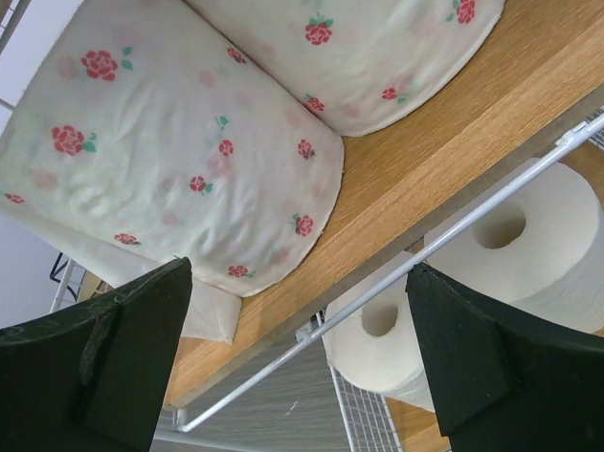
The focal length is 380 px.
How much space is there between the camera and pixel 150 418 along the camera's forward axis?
0.114 m

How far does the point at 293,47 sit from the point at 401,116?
54mm

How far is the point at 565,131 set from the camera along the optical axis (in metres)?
0.115

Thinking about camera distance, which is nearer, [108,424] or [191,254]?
[108,424]

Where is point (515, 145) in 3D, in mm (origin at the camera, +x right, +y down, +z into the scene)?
(69, -26, 119)

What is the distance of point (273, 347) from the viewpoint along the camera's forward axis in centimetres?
17.1

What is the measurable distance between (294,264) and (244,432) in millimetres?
425

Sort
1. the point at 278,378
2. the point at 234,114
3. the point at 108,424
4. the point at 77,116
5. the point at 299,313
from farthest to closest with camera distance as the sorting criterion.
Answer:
the point at 278,378 > the point at 299,313 > the point at 234,114 > the point at 77,116 > the point at 108,424

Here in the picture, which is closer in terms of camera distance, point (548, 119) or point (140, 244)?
point (548, 119)

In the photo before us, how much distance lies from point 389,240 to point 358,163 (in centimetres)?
4.6

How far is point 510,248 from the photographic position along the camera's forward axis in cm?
23.9

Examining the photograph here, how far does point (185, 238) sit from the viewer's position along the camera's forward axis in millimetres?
147

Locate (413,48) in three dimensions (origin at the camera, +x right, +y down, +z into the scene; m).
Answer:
(0.042, -0.067, 0.140)

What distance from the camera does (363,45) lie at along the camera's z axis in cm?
13.7

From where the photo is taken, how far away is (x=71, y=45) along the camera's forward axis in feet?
0.354

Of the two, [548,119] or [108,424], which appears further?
[548,119]

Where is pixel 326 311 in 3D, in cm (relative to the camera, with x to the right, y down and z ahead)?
(1.1, 3.6, 15.8)

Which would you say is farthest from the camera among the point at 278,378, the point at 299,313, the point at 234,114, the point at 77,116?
the point at 278,378

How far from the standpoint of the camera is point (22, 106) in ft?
0.355

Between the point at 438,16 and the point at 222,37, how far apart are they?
81 millimetres

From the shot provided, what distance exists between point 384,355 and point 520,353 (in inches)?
8.35

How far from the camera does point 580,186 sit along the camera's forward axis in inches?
8.86

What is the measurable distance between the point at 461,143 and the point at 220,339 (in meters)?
0.136
